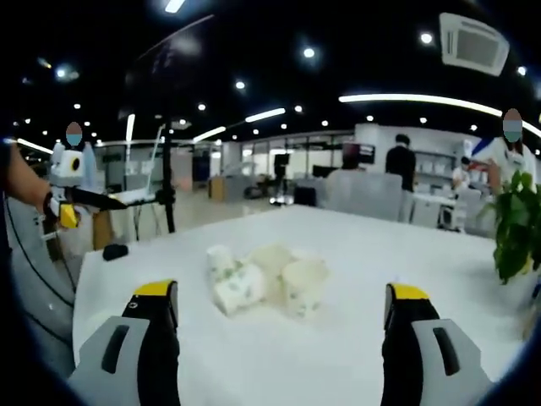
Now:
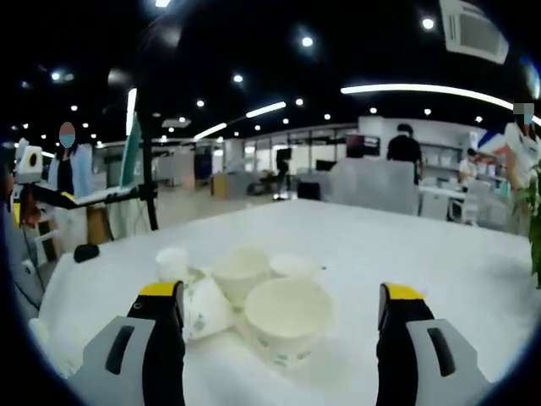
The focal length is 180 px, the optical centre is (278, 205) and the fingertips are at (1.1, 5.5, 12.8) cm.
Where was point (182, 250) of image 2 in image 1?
[225, 248]
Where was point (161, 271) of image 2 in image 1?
[212, 262]
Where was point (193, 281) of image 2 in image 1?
[238, 268]
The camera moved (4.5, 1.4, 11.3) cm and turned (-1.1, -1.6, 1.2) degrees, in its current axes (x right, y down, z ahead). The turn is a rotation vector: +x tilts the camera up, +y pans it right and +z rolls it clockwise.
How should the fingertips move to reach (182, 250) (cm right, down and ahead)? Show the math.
Match in image 1: (225, 248)
Lens distortion: too large to triangulate
Estimated depth ≈ 22.1 cm
Right of the camera ≈ -13.6 cm
Down from the camera ≈ 6.3 cm
From the fingertips = (right, down, depth) - fingertips = (-13.6, 6.3, 22.1) - (1.1, 5.5, 12.8) = (-14.7, 0.8, 9.3) cm
Would the fingertips close on that exact spot? no
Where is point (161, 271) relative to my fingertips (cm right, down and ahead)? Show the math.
Match in image 1: (212, 262)
Lens distortion: too large to triangulate
Estimated depth ≈ 18.2 cm
Right of the camera ≈ -15.1 cm
Down from the camera ≈ 8.4 cm
From the fingertips = (right, down, depth) - fingertips = (-15.1, 8.4, 18.2) - (1.1, 5.5, 12.8) = (-16.2, 2.9, 5.4) cm
Would the fingertips close on that exact spot? no
